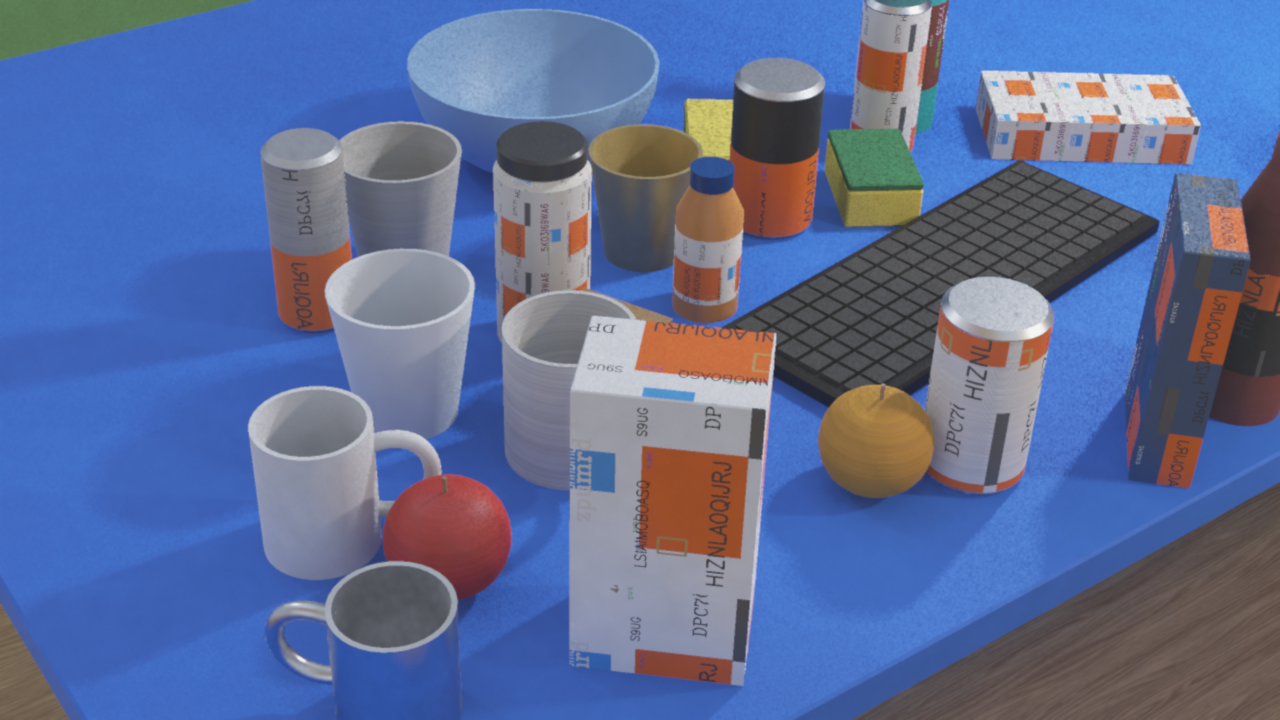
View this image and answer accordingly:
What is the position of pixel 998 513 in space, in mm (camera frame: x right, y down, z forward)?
(218, 93, 1059)

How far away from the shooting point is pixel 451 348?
1.07m

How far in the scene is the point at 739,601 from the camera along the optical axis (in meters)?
0.90

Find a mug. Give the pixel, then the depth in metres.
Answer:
[382,621], 0.916 metres

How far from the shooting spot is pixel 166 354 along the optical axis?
3.846 feet

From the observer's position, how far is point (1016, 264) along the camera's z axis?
1264 millimetres

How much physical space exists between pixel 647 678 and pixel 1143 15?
100.9 cm

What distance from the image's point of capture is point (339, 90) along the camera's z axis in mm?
1499

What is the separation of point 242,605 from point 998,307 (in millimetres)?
467

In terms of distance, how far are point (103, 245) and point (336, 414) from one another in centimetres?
37.2

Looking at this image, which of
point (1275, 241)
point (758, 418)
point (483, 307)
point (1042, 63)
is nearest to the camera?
point (758, 418)

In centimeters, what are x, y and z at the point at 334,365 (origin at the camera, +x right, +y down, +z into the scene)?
(-20.5, 0.4, 116.7)

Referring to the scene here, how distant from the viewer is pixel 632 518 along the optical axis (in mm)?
878

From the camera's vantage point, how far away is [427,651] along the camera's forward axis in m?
0.85

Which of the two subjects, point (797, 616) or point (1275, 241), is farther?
point (1275, 241)

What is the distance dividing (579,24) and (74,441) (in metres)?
0.57

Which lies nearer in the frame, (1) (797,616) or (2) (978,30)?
(1) (797,616)

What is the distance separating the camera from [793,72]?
1.27 m
